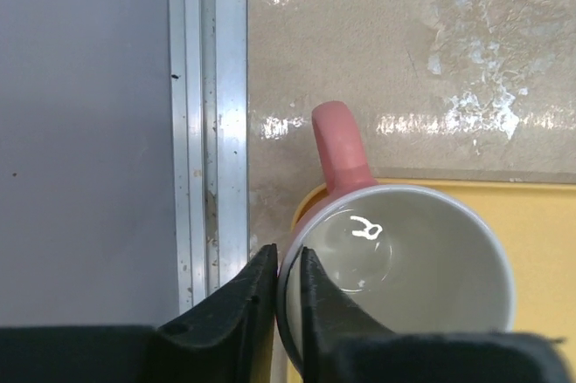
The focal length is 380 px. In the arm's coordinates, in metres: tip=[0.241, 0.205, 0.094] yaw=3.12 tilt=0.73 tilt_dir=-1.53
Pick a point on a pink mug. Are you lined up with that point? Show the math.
Pink mug: pixel (409, 250)
Spot straight below the gripper: (300, 220)
Error right in the image ≈ 0.051 m
Error up in the image ≈ -0.001 m
Image right, in the arm's axes = (cos(yaw), sin(yaw)) = (cos(3.12), sin(3.12)) = (-1.000, 0.022)
Image up, in the arm's axes = (-sin(yaw), cos(yaw)) = (-0.022, -1.000)
Move = error right × image right + error up × image up = 0.051 × (-1.000, 0.022) + (-0.001) × (-0.022, -1.000) = (-0.051, 0.002) m
Target = tip + move = (0.241, 0.205) + (-0.051, 0.002) = (0.190, 0.207) m
Distance to move = √((-0.051)² + 0.002²) = 0.051 m
Lined up (within 0.02 m)? 0.051 ≥ 0.02, so no
